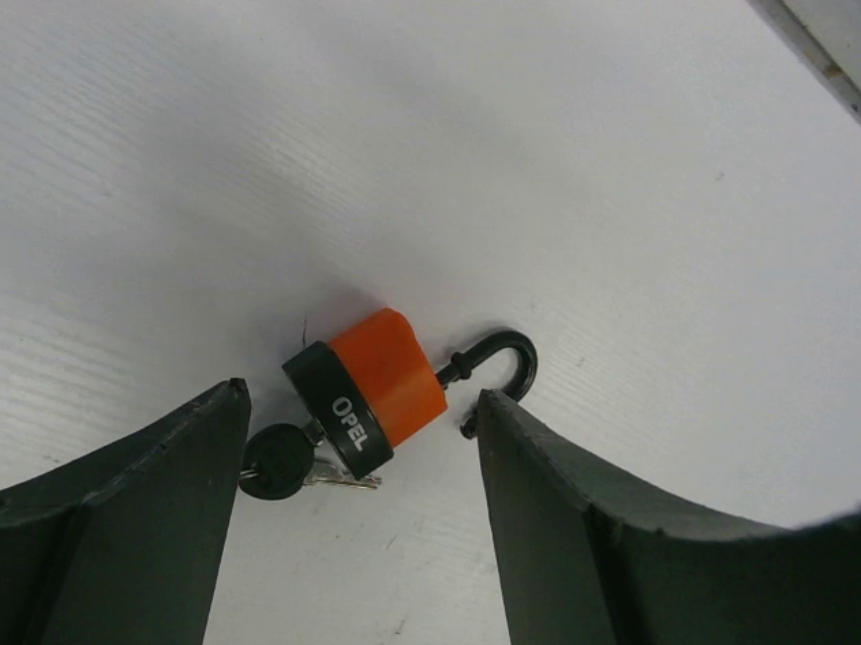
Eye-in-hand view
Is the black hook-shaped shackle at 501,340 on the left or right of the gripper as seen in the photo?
right
